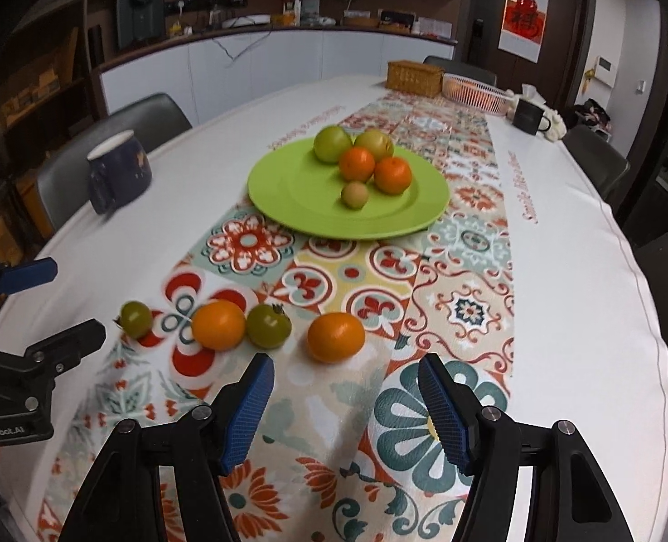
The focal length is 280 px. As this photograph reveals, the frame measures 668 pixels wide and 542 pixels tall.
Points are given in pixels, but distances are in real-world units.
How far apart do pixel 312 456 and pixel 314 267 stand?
14.0cm

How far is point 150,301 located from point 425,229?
257mm

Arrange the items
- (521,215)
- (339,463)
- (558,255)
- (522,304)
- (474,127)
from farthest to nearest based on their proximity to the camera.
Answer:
(474,127)
(521,215)
(558,255)
(522,304)
(339,463)

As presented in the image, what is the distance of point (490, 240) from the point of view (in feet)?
0.831

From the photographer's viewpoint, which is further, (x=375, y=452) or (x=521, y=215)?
(x=521, y=215)

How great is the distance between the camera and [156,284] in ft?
0.681

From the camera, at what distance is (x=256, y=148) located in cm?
37.9

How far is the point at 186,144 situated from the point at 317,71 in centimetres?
164.0

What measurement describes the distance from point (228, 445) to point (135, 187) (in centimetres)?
36.2

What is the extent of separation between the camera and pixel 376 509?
10.8 cm

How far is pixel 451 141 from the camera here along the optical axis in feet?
1.413

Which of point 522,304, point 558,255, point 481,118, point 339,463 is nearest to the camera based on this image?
point 339,463

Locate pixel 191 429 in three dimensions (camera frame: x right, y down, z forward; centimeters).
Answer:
(-4.2, 4.6, 6.5)

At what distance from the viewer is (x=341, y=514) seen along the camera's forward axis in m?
0.106

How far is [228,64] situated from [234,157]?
1005 millimetres

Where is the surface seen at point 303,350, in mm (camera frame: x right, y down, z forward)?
(-20, 51, 175)

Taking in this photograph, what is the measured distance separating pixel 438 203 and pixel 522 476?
24.5 cm

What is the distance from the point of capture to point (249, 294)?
0.203 metres

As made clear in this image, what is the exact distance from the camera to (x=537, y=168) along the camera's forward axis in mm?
411

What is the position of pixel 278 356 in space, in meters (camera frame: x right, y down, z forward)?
(-0.036, 0.054, 0.171)

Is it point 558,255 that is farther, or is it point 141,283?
point 558,255

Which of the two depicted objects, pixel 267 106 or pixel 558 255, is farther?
pixel 267 106

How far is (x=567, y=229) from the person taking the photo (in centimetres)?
28.3
